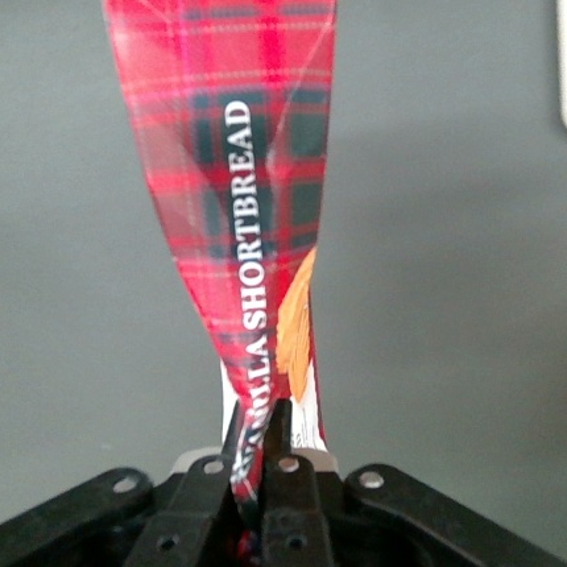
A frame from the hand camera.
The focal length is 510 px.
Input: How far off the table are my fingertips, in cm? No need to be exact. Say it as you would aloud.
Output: thirty-seven centimetres
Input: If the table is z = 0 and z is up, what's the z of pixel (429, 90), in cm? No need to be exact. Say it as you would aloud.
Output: zero centimetres
